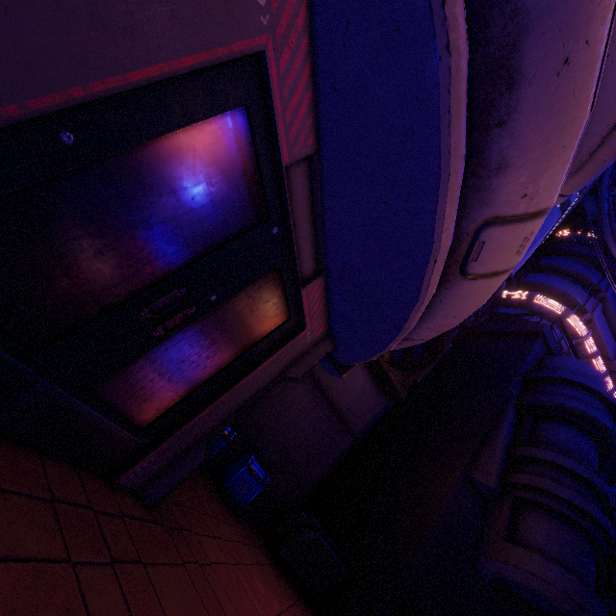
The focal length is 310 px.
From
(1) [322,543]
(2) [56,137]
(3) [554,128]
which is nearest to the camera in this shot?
(2) [56,137]

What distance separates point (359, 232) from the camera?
271 centimetres

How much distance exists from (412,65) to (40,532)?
3382 millimetres

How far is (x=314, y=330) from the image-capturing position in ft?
13.6

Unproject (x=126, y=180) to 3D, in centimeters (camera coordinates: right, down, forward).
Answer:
(-107, -75, 181)

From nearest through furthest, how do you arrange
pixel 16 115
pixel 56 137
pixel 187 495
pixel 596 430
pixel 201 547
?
pixel 16 115 < pixel 56 137 < pixel 201 547 < pixel 187 495 < pixel 596 430

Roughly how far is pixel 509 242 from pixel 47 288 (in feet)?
10.9

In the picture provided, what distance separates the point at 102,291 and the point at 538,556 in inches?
421

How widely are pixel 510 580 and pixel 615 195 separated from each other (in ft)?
93.5

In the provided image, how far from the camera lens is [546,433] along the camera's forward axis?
10109 mm

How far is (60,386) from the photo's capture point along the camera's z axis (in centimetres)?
216

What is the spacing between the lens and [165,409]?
3105mm

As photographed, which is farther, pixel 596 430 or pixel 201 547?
pixel 596 430

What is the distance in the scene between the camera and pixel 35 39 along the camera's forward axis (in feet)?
4.02

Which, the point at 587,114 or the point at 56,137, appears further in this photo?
the point at 587,114

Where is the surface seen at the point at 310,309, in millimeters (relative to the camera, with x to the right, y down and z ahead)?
(30, 18, 3779)

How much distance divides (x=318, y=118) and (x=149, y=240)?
1.52 m

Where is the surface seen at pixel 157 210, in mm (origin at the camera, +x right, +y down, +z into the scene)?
(-989, -641, 2021)

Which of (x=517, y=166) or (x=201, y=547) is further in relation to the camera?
(x=201, y=547)

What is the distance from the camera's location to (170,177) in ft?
6.47

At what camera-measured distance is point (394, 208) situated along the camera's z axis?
228 cm

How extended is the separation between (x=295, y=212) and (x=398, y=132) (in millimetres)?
1152

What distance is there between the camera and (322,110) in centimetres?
225
